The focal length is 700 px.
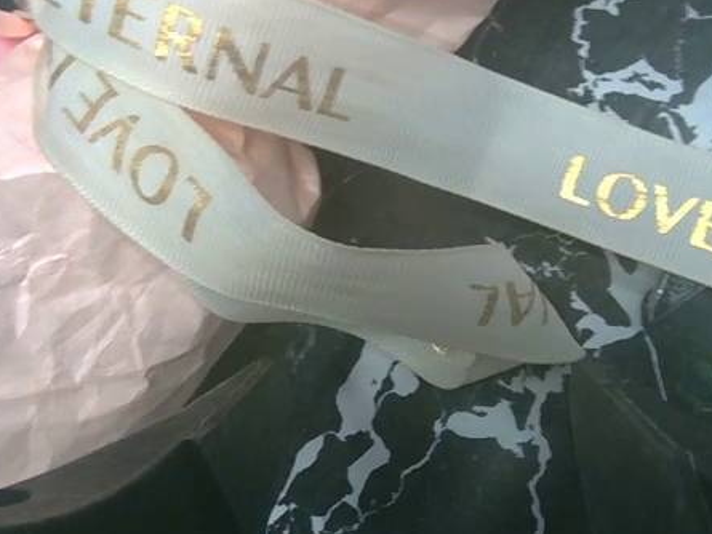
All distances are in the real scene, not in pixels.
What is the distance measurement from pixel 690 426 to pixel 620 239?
4.8 centimetres

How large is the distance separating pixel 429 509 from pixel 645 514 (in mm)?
77

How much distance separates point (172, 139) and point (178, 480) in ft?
0.192

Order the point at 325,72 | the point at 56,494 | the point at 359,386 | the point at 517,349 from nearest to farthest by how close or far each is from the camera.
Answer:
the point at 56,494
the point at 325,72
the point at 517,349
the point at 359,386

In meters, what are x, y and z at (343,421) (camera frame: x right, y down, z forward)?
(-0.003, 0.038, 0.173)

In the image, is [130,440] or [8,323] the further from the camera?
[8,323]

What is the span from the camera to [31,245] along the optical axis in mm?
132

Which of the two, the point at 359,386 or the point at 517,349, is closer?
the point at 517,349

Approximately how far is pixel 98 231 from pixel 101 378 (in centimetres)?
2.8

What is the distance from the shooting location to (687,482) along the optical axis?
0.077 metres

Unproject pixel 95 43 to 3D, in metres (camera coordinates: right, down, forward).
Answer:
(-0.043, -0.038, 0.123)

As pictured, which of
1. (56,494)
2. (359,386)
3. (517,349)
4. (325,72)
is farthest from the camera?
(359,386)

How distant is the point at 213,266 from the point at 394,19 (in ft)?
0.180

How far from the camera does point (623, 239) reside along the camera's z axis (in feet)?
0.435

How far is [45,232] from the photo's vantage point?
5.18 inches

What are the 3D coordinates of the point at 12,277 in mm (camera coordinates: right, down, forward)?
(-61, 2, 132)

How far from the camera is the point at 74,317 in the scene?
133 millimetres

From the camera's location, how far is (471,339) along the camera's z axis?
13.7 centimetres

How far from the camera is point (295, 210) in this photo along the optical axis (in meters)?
0.143

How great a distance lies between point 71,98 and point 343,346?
8.3 cm

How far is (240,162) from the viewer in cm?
12.8

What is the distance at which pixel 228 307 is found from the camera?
4.98 inches
